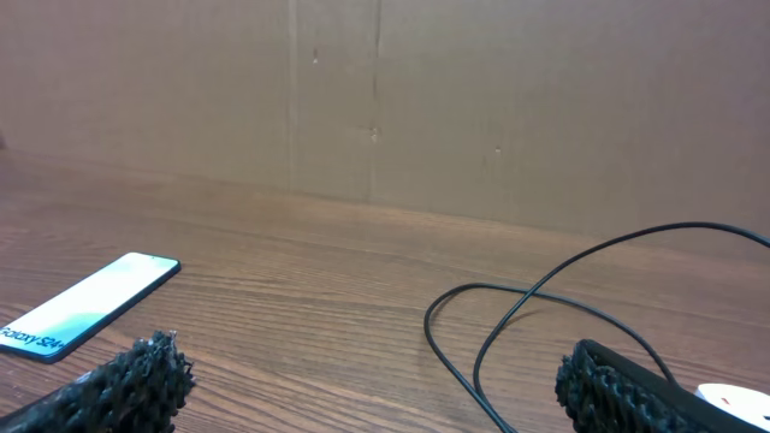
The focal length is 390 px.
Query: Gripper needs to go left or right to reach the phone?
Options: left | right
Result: left
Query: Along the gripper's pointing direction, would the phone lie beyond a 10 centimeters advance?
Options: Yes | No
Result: Yes
